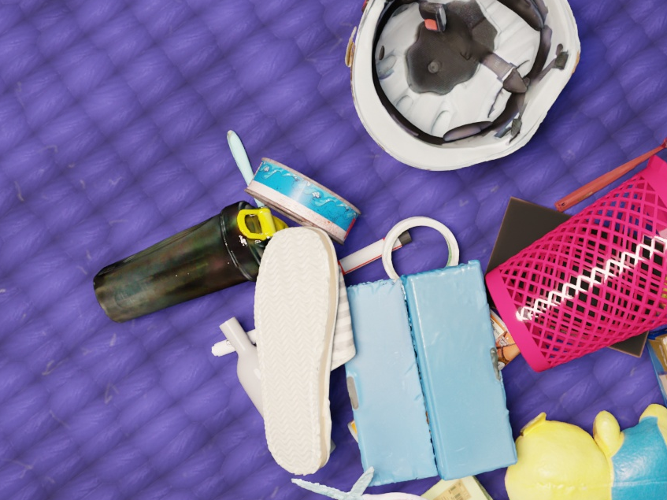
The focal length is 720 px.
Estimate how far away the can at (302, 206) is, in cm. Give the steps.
Opposite edges: (254, 172), (351, 227)
Actual size across the view ≈ 12.9 cm
Size in pixels = √((351 - 254)² + (227 - 172)²) = 112 px
Distance from the camera = focal length × actual size / size in pixels = 720 × 12.9 / 112 = 82.9 cm
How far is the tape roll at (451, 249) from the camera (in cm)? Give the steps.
Opposite edges: (381, 252), (459, 251)
Actual size across the view ≈ 9.5 cm
Size in pixels = √((459 - 381)² + (252 - 251)²) = 78 px
Distance from the camera = focal length × actual size / size in pixels = 720 × 9.5 / 78 = 87.7 cm
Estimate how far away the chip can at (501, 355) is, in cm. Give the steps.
Opposite edges: (355, 440), (502, 320)
Actual size across the view ≈ 22.5 cm
Size in pixels = √((502 - 355)² + (440 - 320)²) = 190 px
Distance from the camera = focal length × actual size / size in pixels = 720 × 22.5 / 190 = 85.3 cm
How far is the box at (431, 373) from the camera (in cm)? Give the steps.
Opposite edges: (404, 275), (442, 479)
Actual size across the view ≈ 22.9 cm
Size in pixels = √((442 - 404)² + (479 - 275)²) = 208 px
Distance from the camera = focal length × actual size / size in pixels = 720 × 22.9 / 208 = 79.3 cm
